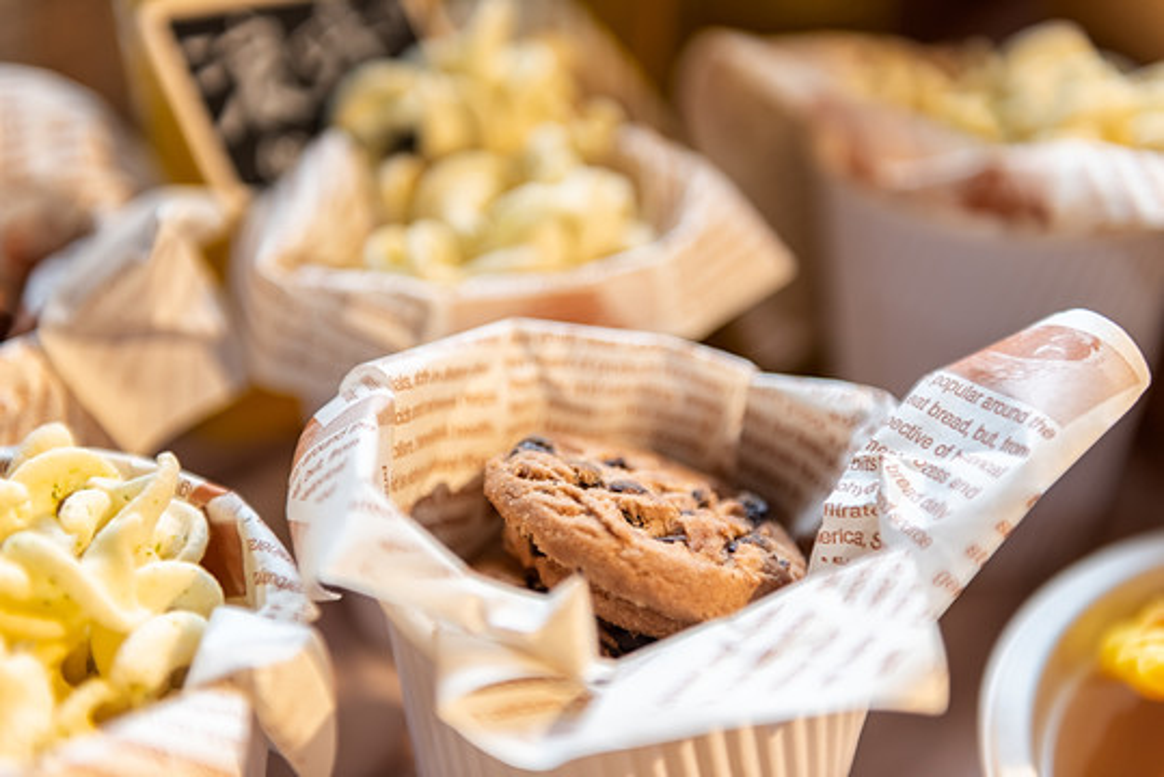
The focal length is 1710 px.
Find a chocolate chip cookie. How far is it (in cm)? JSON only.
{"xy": [638, 532], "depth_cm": 29.1}
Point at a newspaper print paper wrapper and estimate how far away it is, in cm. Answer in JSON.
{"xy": [420, 309], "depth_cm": 36.2}
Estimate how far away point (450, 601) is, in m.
0.266
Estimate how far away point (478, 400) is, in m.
0.316
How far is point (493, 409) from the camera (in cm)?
32.0
